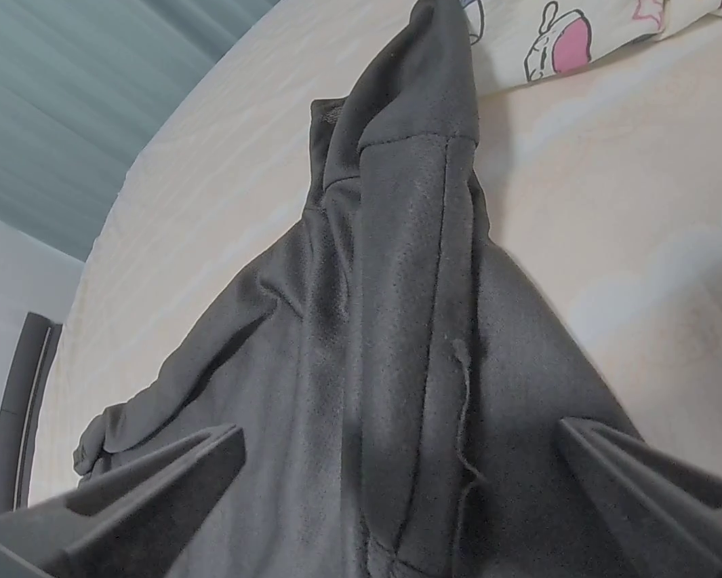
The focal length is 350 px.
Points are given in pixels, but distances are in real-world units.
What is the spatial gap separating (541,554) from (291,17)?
0.766 m

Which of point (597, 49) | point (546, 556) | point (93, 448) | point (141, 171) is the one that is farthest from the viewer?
point (141, 171)

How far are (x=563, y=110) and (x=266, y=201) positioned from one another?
211 mm

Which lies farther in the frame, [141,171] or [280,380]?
[141,171]

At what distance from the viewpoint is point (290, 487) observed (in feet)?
0.462

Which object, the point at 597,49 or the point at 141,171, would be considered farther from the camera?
the point at 141,171

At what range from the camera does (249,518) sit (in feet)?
0.494

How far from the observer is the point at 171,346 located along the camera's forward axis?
0.281m

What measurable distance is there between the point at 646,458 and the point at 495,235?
8.9cm

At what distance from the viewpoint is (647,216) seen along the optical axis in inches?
3.53

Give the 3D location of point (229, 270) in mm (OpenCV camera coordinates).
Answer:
(-99, -13, 258)

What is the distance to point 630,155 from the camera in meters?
0.098

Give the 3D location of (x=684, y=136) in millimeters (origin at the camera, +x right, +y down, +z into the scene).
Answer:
(114, -51, 86)

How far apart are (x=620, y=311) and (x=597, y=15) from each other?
0.123 metres

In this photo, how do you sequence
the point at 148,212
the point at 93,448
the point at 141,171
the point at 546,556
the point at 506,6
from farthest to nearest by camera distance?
1. the point at 141,171
2. the point at 148,212
3. the point at 93,448
4. the point at 506,6
5. the point at 546,556

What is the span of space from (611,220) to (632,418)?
0.205ft

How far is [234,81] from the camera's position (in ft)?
1.865

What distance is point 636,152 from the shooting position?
9.7 cm

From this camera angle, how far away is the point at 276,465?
0.151 meters

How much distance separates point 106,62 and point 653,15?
1.784 metres

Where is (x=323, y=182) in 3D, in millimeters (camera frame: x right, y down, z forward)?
(-22, -58, 189)

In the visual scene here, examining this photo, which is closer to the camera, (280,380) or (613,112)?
(613,112)

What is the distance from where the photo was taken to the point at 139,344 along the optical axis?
338 mm
